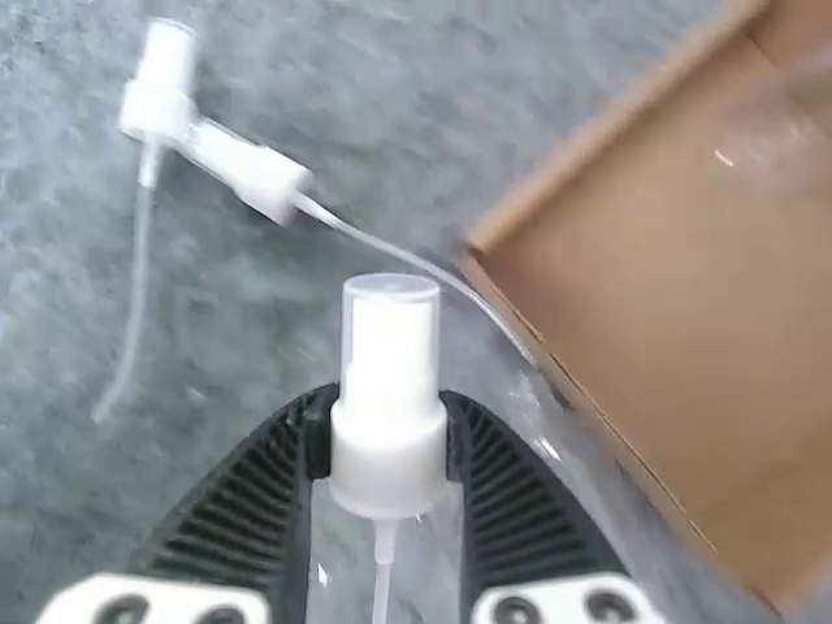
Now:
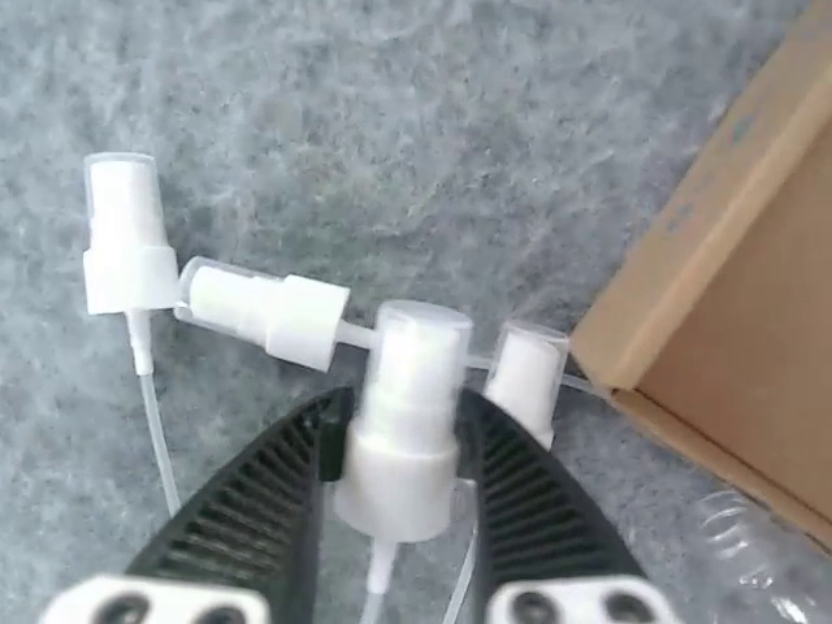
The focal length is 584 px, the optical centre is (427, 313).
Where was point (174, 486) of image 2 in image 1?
[138, 281]
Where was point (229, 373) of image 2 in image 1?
[208, 208]
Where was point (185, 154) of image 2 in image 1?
[223, 46]
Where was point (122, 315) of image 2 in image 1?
[141, 142]
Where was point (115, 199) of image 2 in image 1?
[166, 54]
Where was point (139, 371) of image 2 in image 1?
[142, 183]
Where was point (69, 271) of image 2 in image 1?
[104, 99]
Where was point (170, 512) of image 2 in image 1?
[129, 300]
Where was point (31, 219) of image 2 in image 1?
[86, 53]
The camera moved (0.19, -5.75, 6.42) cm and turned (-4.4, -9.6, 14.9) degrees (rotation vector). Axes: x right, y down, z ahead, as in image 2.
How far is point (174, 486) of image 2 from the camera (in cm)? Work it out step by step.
Same point in image 1: (138, 281)
Lens distortion: small
Without the rotation = (138, 281) rotated by (4.4, 9.6, -14.9) degrees = (246, 298)
Shift in y = 298 - 486 = -188 px
Pixels from centre = 298 - 313 = -15 px
Depth = (focal length · move down - pixels from centre · move ahead) / shift = (584 · (-5.75) - (-15) · 6.42) / (-188) = (-3358 - (-96.3)) / (-188) = -3261.7 / (-188) = 17.3 cm
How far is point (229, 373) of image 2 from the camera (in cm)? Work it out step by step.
Same point in image 1: (208, 208)
Lens distortion: small
Without the rotation = (208, 208) rotated by (4.4, 9.6, -14.9) degrees = (287, 214)
Shift in y = 214 - 373 = -159 px
Pixels from centre = 214 - 313 = -99 px
Depth = (focal length · move down - pixels from centre · move ahead) / shift = (584 · (-5.75) - (-99) · 6.42) / (-159) = (-3358 - (-635.58)) / (-159) = -2722.42 / (-159) = 17.1 cm
